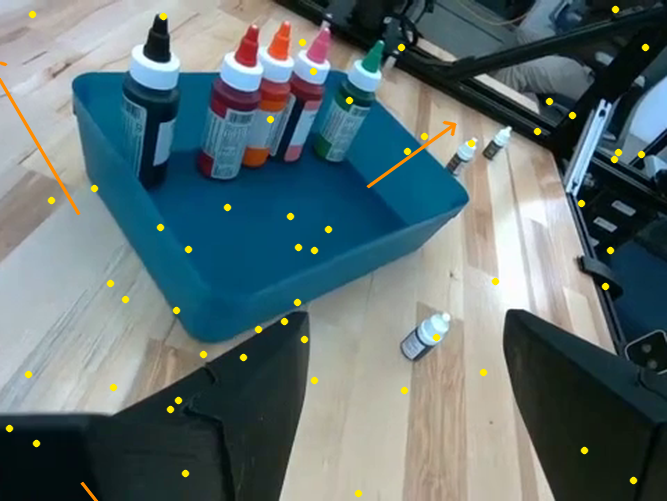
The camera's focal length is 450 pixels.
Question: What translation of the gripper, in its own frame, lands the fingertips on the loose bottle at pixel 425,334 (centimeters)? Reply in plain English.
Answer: The fingertips need to go 2.9 centimeters to the right, 10.8 centimeters down and 18.7 centimeters forward.

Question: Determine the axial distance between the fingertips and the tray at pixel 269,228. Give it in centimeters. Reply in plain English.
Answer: Approximately 25.0 centimeters.

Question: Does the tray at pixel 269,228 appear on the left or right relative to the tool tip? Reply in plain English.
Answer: Left, no doubt.

